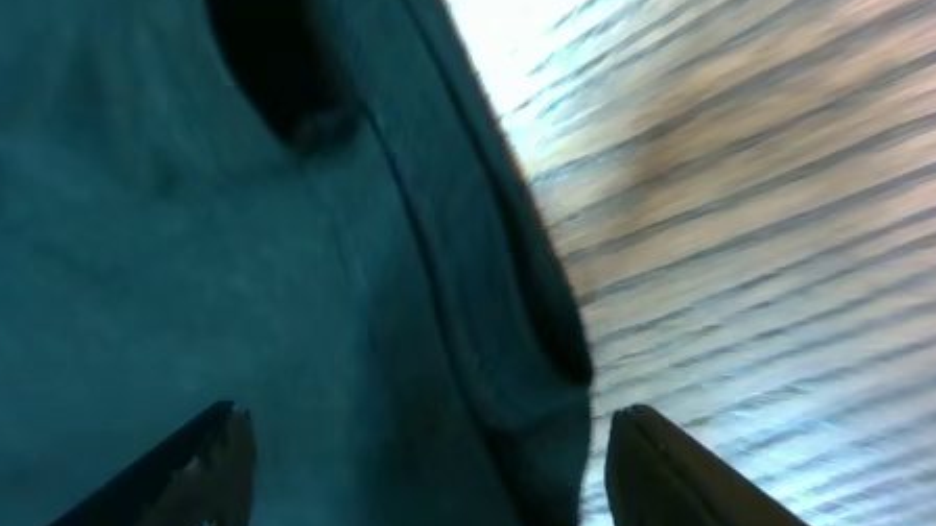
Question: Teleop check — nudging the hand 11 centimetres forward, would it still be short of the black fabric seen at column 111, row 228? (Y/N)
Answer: N

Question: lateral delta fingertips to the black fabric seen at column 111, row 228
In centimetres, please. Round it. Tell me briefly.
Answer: I'd say 8 centimetres left.

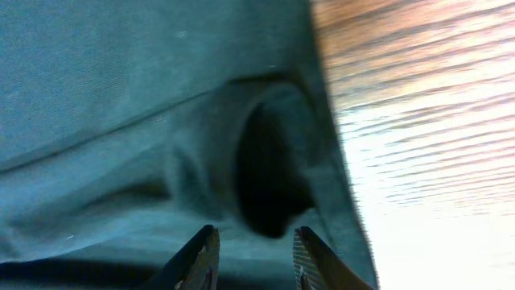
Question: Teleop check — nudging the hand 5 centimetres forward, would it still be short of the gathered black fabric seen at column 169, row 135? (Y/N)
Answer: N

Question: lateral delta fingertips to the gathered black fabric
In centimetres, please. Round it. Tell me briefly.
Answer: I'd say 4 centimetres left.

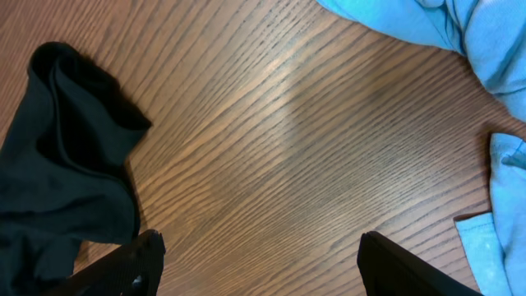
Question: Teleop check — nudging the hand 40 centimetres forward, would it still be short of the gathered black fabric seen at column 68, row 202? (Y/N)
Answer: N

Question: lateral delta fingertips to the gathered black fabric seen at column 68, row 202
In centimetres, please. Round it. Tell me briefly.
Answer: I'd say 21 centimetres left.

